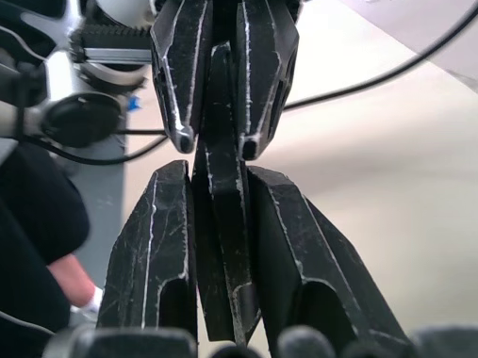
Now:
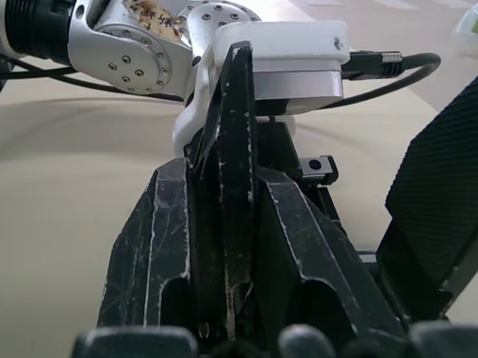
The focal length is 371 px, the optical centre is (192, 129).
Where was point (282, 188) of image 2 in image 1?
on the gripper
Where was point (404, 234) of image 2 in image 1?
on the gripper
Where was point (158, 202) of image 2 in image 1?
on the gripper
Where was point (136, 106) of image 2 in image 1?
hidden
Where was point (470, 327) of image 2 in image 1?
on the gripper
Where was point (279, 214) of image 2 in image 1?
on the gripper
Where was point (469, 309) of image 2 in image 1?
out of view
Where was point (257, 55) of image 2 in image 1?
hidden
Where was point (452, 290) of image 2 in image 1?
on the gripper
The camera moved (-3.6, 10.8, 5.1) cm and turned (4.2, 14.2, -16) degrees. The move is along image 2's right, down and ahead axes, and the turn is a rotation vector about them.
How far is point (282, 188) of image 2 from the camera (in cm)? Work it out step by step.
Match in image 1: it moves with the camera, so can't triangulate
Estimated depth ≈ 7.6 cm
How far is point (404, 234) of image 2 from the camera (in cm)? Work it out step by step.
Match in image 1: it moves with the camera, so can't triangulate
Estimated depth ≈ 9.7 cm
